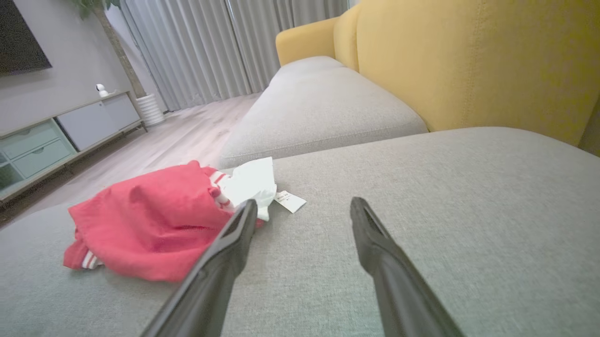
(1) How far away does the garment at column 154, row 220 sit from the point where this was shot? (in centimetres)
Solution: About 21.3 centimetres.
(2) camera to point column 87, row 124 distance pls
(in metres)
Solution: 1.978 metres, roughly.
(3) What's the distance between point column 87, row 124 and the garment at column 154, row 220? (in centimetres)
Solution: Approximately 255.4 centimetres.
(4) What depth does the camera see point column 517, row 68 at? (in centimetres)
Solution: About 39.8 centimetres from the camera.
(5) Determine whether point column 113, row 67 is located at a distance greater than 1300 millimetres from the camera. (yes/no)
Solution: Yes.
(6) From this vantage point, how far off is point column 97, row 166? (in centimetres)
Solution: Somewhere near 195.0 centimetres.
